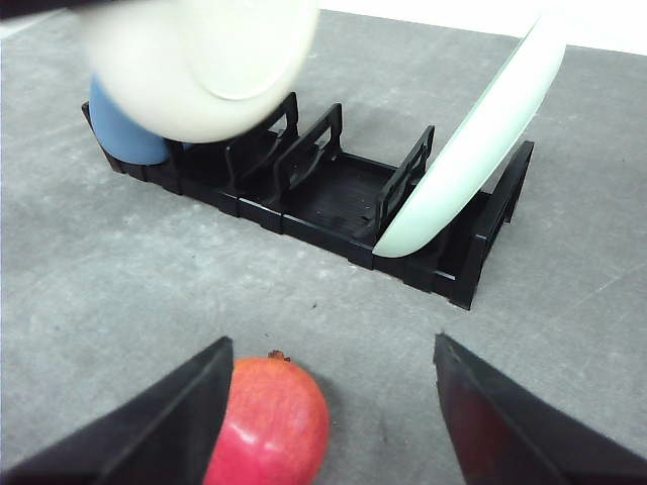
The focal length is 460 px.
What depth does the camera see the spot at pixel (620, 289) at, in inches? 14 in.
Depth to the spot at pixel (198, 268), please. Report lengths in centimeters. 39 cm.
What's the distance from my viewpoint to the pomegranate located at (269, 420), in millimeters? 230 mm.
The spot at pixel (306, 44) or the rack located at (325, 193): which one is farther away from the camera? The rack located at (325, 193).
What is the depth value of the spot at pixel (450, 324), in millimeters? 341 mm.
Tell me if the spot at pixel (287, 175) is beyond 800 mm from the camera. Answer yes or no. No.
